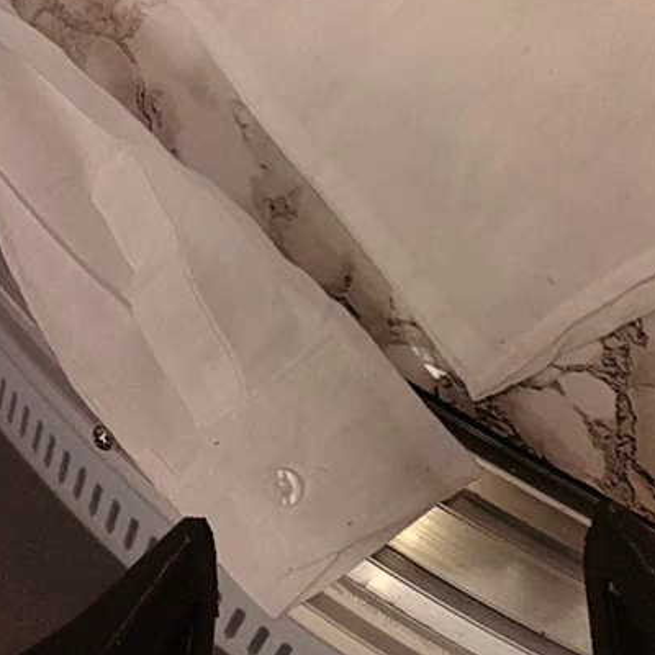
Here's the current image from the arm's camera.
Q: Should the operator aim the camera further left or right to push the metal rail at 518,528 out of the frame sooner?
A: Left.
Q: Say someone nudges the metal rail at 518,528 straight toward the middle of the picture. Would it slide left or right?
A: Left.
